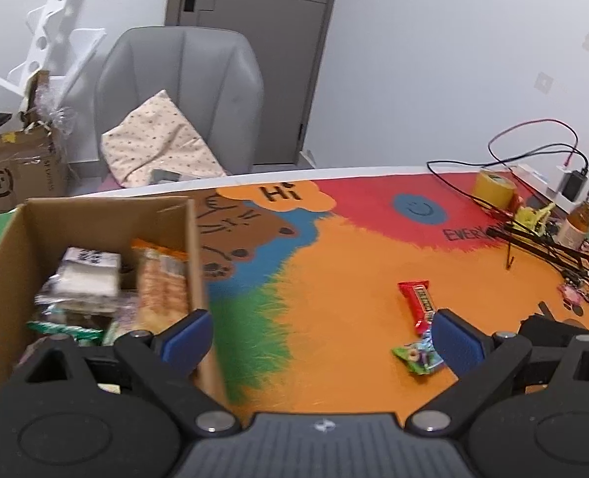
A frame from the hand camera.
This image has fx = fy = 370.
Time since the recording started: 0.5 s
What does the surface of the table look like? Colourful and map-like, with printed lettering
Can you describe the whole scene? A colourful, map-like tabletop has a cardboard box full of packaged items on the left and a couple of small packets on the right. Black gripper parts with blue pads are in the foreground, and cables and small items sit at the right edge. Behind the table are a grey chair with a patterned cushion or cloth, a door and a pale wall.
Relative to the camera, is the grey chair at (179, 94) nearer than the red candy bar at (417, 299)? No.
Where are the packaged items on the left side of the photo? They are inside the open cardboard box on the table.
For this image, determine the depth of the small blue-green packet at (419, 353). Approximately 0.308 meters.
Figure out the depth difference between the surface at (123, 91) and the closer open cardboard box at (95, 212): Approximately 0.592 meters.
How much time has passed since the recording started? 0.5 s
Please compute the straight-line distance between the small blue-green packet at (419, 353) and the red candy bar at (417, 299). Approximately 0.072 meters.
